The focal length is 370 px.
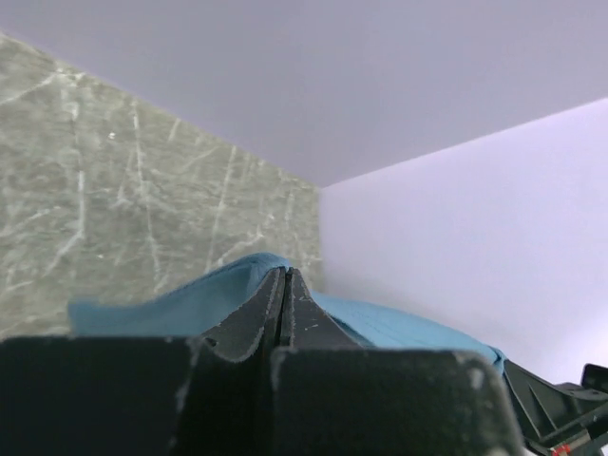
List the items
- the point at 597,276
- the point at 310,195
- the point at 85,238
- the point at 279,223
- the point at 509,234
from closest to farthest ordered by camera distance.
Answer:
the point at 85,238, the point at 597,276, the point at 509,234, the point at 279,223, the point at 310,195

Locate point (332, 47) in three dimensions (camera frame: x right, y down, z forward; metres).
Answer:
(0.047, -0.283, 0.575)

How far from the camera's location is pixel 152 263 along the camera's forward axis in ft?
2.011

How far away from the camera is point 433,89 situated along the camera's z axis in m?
0.690

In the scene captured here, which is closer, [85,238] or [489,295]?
[85,238]

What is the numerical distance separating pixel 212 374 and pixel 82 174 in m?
0.606

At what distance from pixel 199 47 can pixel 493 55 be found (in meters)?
0.477

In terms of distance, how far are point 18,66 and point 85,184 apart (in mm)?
177

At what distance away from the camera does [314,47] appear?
57.0 centimetres

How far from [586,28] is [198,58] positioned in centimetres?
60.1

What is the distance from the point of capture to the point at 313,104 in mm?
717

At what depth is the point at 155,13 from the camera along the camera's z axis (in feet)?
1.627

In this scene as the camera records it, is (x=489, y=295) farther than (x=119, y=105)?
Yes

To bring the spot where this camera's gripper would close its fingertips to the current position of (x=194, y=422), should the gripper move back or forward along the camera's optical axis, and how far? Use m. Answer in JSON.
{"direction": "back", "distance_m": 0.112}

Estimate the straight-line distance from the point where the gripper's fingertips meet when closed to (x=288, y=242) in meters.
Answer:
0.781

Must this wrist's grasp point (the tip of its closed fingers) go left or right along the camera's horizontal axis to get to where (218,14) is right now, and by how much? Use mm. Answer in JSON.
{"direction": "left", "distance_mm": 110}

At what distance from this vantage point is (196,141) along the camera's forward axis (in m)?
0.747

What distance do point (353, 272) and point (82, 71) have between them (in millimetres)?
743

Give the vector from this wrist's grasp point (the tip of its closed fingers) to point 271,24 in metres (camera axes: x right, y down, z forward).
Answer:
(-0.039, -0.310, 0.375)

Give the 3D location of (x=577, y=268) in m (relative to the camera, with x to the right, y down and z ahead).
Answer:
(0.535, 0.074, 0.717)

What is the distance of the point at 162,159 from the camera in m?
0.671

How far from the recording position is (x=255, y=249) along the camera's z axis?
822 mm

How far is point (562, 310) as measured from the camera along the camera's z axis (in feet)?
2.360

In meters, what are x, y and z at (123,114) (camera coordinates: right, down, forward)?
(-0.303, -0.196, 0.625)

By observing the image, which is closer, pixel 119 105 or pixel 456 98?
pixel 119 105

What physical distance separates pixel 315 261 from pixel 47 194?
649mm

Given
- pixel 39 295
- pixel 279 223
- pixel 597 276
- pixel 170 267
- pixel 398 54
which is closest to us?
pixel 39 295
